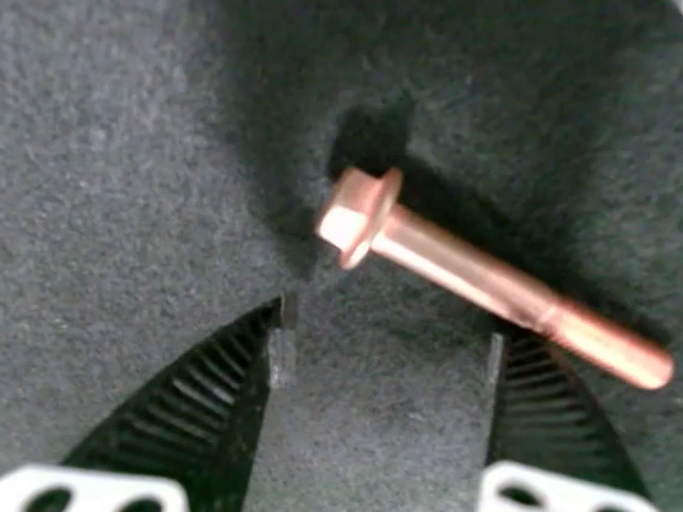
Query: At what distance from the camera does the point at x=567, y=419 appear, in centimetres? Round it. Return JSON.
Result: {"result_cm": 9}
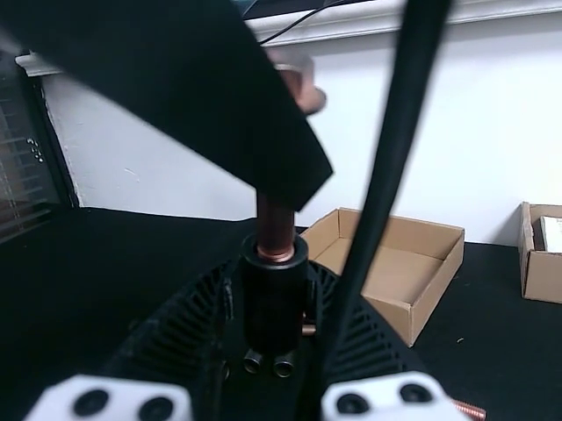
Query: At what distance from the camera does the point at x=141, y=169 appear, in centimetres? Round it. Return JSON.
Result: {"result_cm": 65}
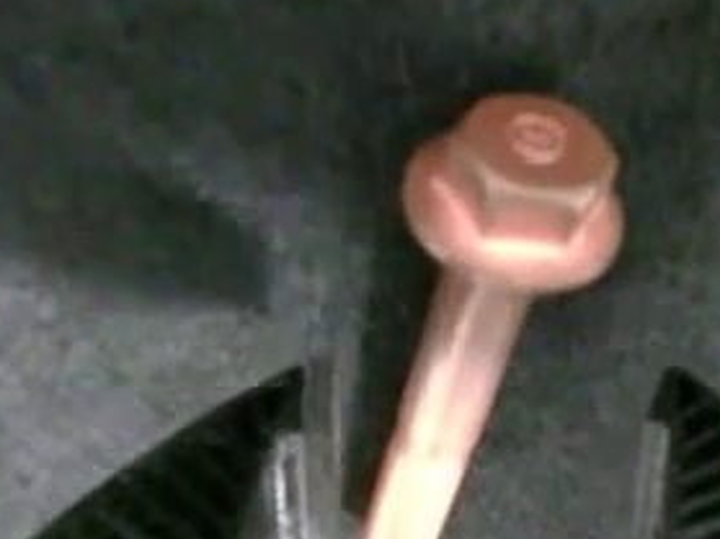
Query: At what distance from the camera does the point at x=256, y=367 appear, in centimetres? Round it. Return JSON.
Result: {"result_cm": 14}
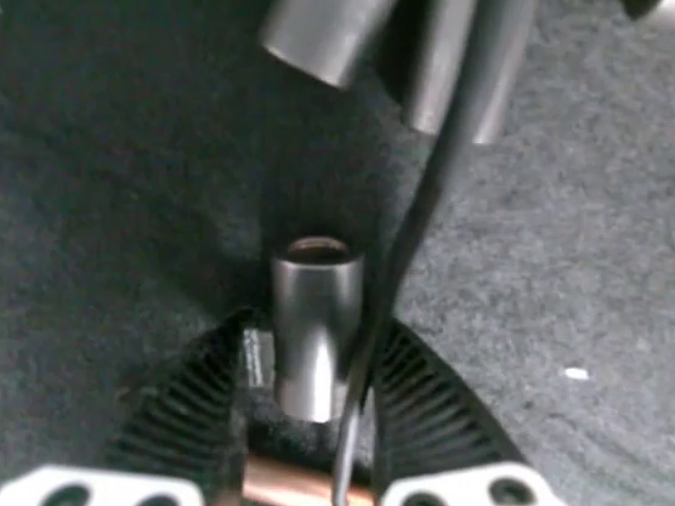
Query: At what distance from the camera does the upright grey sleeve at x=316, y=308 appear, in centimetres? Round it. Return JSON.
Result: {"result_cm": 11}
